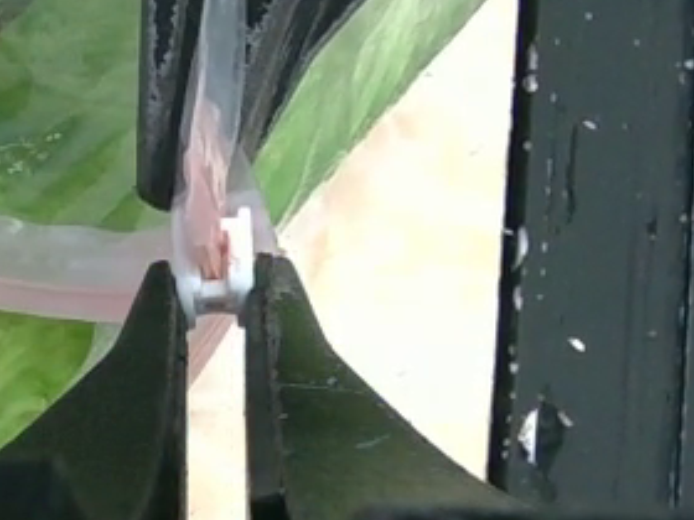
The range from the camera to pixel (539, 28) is 39 cm.
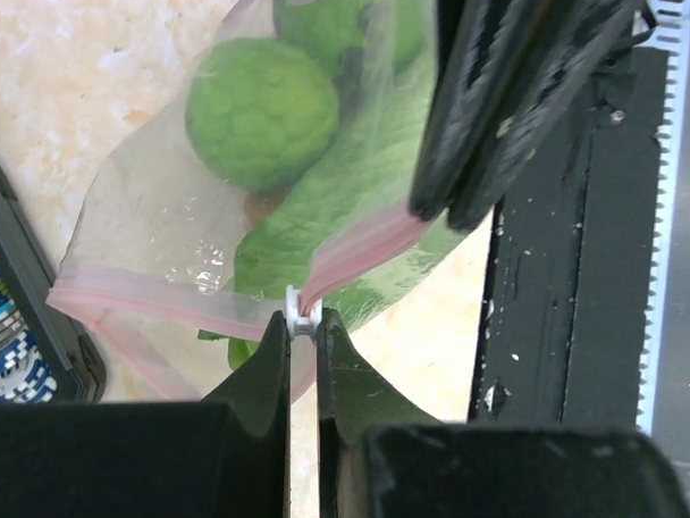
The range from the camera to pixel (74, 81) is 36 cm.
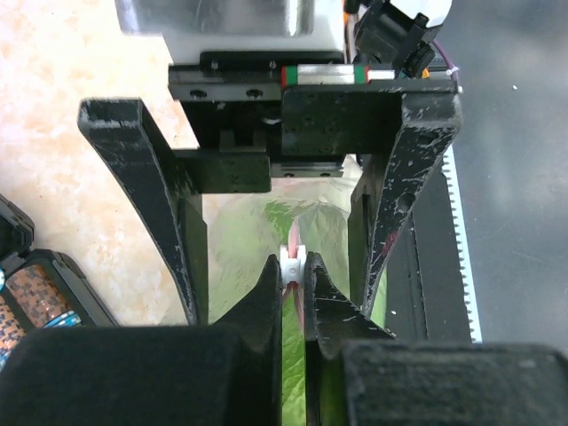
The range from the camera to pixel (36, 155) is 53 cm.
